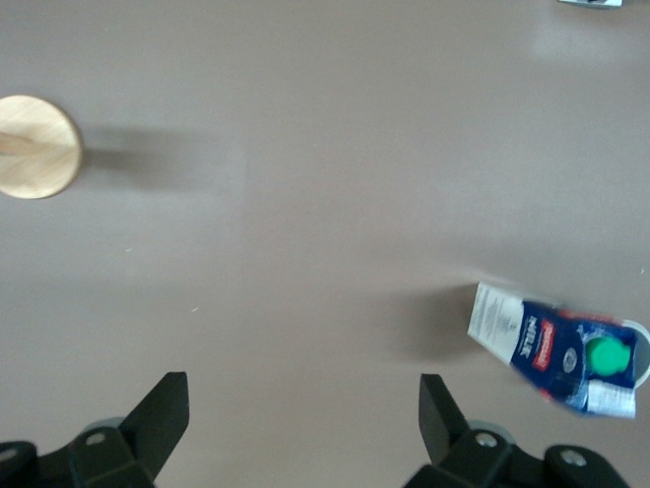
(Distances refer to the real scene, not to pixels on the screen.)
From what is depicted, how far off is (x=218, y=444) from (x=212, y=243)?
0.907ft

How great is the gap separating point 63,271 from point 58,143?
16.2 centimetres

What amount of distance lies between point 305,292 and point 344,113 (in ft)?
0.772

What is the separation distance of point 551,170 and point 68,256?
2.100 ft

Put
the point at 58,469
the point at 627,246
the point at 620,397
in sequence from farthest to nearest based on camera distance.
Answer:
the point at 627,246
the point at 620,397
the point at 58,469

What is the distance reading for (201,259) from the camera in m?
0.511

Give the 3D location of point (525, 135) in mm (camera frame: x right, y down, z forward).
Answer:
(256, -146, 508)

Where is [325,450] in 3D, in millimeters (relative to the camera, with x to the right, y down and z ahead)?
(-4, 280, 541)

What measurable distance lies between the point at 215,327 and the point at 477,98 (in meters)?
0.452

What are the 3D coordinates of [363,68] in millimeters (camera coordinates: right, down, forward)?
(44, -226, 493)

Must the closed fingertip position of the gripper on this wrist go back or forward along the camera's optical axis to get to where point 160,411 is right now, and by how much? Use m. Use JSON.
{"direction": "back", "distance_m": 0.038}

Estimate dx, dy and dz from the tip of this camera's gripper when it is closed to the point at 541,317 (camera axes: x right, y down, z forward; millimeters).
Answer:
(218, 5, 216)

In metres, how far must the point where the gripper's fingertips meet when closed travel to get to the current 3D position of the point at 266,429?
0.422

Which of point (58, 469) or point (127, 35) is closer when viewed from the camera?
point (58, 469)

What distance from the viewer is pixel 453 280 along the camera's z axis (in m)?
0.524

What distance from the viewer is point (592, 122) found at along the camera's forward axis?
1.669 ft

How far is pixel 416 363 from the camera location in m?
0.533

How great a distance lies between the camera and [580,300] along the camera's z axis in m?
0.532

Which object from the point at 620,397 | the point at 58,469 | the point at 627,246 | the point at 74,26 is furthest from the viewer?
the point at 627,246

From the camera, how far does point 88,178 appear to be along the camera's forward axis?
0.497 m

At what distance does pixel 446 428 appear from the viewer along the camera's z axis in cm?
11.6

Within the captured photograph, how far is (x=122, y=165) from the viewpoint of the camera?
1.628 ft

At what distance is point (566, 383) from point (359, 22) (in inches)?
17.98

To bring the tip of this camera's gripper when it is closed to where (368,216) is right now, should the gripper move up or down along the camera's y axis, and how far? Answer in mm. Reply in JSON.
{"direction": "up", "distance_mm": 104}

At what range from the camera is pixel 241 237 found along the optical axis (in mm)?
510

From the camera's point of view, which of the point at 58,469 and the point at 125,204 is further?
the point at 125,204

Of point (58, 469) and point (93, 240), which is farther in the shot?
point (93, 240)
